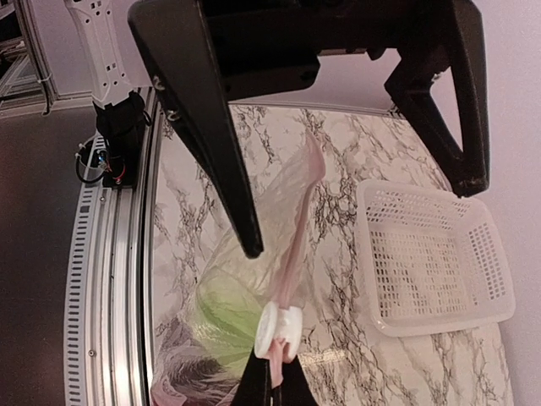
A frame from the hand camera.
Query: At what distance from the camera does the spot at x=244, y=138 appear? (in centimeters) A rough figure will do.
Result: 63 cm
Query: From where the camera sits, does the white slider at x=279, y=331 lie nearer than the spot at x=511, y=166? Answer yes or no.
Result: yes
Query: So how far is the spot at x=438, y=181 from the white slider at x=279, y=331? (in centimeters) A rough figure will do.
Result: 75 cm
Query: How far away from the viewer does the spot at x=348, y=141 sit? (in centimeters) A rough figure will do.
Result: 68 cm
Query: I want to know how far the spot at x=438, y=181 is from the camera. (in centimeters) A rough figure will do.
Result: 67 cm
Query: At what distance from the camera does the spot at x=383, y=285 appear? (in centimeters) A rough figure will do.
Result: 49 cm
